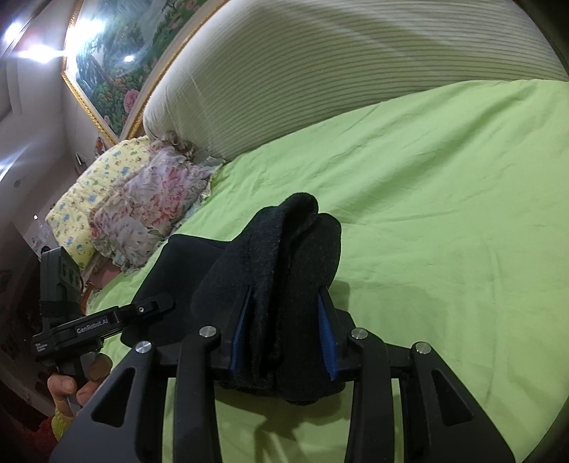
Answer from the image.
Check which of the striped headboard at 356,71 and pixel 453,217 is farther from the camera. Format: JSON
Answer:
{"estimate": "striped headboard at 356,71"}
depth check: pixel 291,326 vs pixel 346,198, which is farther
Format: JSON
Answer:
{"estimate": "pixel 346,198"}
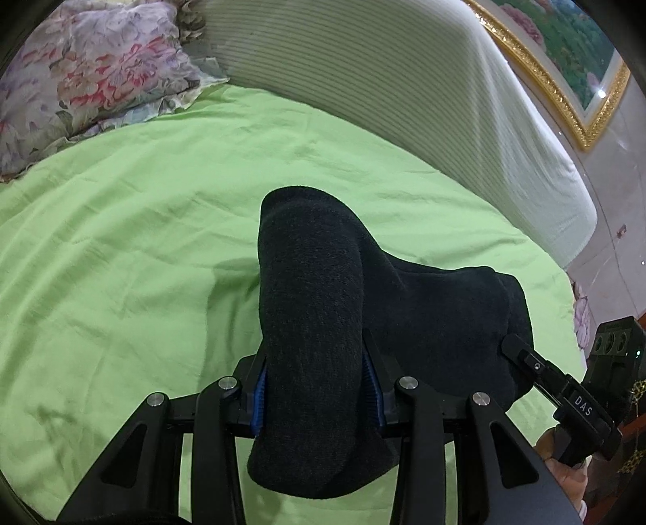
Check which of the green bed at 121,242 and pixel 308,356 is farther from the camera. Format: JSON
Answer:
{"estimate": "green bed at 121,242"}
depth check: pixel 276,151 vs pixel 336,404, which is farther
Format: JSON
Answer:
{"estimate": "pixel 276,151"}
